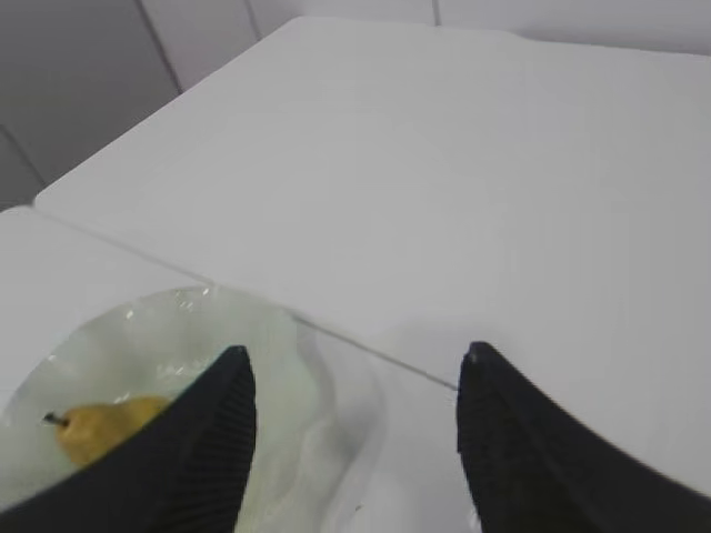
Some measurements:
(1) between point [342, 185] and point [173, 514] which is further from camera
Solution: Point [342, 185]
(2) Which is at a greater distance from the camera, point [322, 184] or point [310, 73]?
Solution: Point [310, 73]
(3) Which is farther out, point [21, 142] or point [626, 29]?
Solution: Point [21, 142]
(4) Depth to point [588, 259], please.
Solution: Roughly 478 mm
